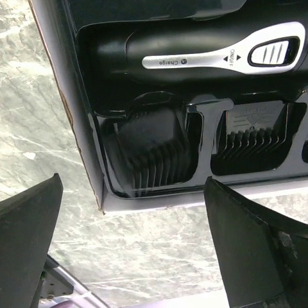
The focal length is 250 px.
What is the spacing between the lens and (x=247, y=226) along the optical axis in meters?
0.09

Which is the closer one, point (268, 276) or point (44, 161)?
point (268, 276)

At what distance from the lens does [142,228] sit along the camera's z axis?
31.0 centimetres

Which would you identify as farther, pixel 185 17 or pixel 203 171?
pixel 203 171

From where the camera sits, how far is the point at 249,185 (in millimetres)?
181

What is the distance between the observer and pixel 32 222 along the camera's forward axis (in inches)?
4.25

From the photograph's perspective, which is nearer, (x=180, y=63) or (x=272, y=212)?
(x=272, y=212)

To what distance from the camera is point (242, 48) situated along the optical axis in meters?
0.12

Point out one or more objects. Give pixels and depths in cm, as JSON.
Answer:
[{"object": "slim black-and-silver hair clipper", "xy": [212, 49], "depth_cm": 11.9}, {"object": "end comb guard", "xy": [153, 143], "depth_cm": 15.7}]

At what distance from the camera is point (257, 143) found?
0.545 ft

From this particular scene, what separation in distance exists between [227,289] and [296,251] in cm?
6.1

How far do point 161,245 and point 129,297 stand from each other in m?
0.20

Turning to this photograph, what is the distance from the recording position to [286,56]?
0.409ft

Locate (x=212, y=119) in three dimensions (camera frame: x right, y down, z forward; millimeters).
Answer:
(33, -19, 145)

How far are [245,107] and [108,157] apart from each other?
0.09m

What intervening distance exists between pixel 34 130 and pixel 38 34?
0.07 metres

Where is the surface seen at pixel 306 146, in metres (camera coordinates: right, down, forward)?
(0.100, -0.005, 0.169)

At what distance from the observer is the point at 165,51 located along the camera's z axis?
0.394 ft
